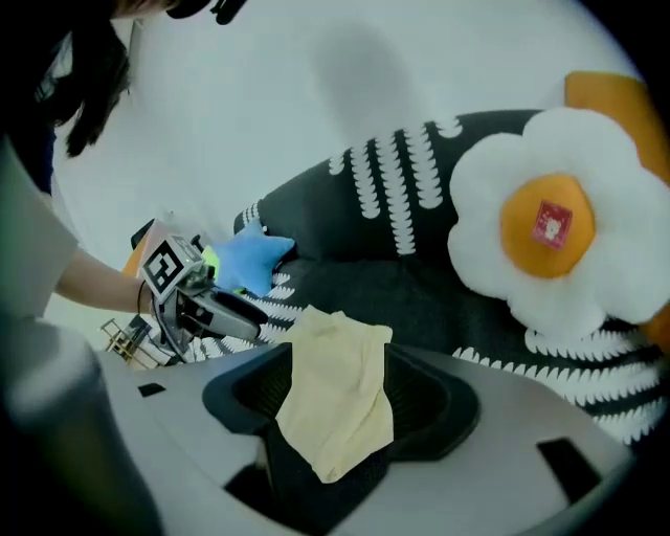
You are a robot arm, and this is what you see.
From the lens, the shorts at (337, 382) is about 0.202 m away.
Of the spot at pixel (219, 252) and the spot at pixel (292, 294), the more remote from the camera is the spot at pixel (219, 252).
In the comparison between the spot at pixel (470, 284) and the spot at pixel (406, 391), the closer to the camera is the spot at pixel (406, 391).
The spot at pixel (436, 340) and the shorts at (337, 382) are 0.156 m apart.
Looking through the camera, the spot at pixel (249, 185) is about 0.622 m away.
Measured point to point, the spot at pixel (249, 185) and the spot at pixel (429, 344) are 0.840 m apart.
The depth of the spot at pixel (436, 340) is 0.197 m.
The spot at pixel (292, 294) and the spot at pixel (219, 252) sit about 0.377 m from each other.
